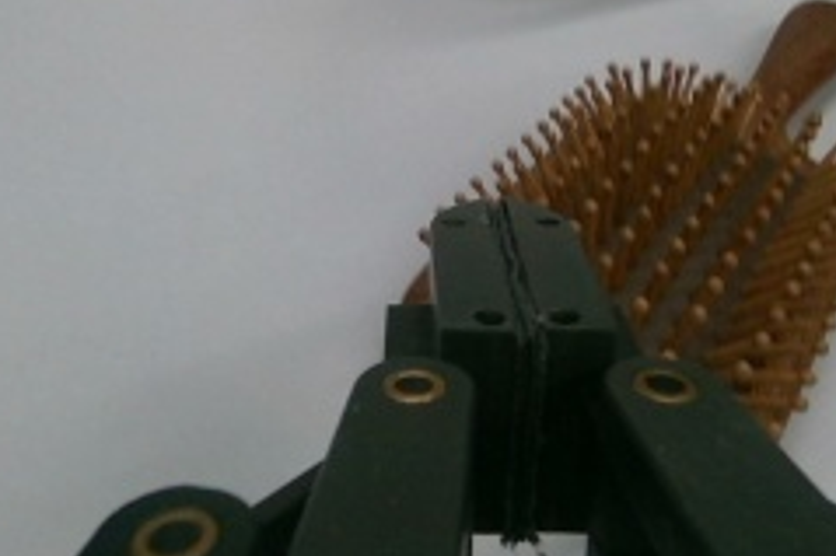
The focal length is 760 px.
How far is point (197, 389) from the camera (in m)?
0.164
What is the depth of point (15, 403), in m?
0.159
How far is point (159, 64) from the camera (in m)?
0.261
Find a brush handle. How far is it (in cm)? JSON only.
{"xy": [820, 36], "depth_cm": 26.7}
